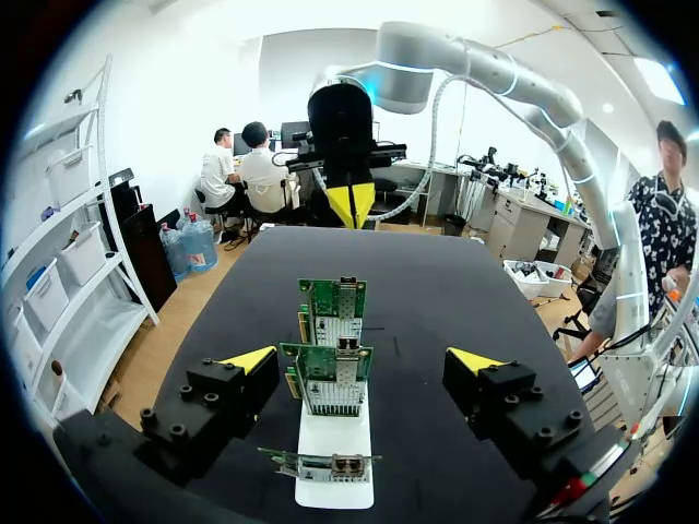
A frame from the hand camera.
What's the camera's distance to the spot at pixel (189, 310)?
1.27 m
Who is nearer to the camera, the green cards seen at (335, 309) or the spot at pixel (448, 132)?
the green cards seen at (335, 309)
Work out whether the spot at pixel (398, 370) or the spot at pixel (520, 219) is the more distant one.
the spot at pixel (520, 219)
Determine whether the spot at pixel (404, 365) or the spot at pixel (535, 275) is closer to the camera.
the spot at pixel (404, 365)
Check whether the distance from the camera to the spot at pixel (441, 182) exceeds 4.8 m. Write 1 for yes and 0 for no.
0
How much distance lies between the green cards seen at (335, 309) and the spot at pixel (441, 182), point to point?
2.80 m
